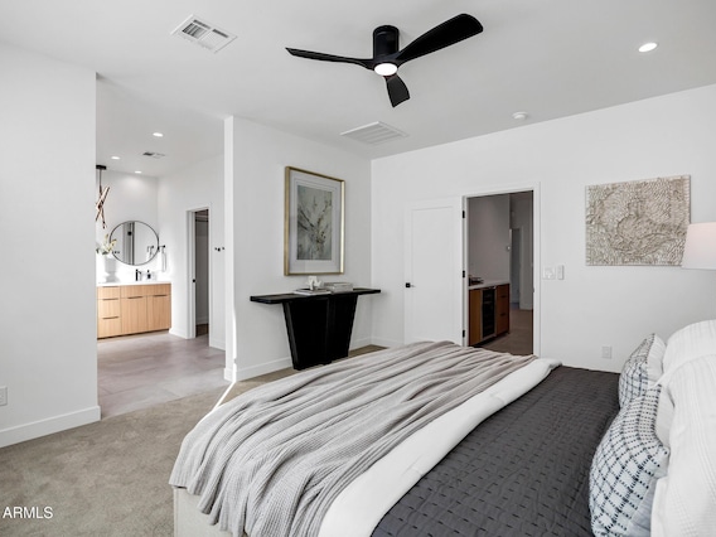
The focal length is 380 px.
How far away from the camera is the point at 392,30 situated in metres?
2.38

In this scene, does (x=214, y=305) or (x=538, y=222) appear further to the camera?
(x=214, y=305)

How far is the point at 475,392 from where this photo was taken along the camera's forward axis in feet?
5.67

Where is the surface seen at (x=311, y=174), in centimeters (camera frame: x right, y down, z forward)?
(-56, -116, 472)

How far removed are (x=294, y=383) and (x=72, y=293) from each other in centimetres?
225

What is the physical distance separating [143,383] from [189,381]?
44 cm

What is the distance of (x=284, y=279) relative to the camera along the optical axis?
4471 mm

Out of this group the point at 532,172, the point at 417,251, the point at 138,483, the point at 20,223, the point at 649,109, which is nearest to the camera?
the point at 138,483

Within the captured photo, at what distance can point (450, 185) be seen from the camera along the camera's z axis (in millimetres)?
4755

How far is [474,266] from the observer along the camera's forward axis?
7443mm

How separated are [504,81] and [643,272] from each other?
2129mm

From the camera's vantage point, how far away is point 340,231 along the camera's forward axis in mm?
5120

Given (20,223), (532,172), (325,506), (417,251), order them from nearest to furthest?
1. (325,506)
2. (20,223)
3. (532,172)
4. (417,251)

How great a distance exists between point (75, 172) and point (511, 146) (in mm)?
4112

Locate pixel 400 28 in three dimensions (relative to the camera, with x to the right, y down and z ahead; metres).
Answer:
(0.27, -1.51, 2.41)

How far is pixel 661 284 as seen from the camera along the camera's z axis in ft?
11.0

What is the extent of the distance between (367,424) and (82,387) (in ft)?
8.88

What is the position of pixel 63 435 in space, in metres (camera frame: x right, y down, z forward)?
(-2.10, 1.19, 2.78)

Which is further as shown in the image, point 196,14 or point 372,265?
point 372,265

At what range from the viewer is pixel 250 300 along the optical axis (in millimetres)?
4095

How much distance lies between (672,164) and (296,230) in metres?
3.73

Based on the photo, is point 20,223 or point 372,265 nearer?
point 20,223

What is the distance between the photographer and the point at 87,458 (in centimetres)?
244
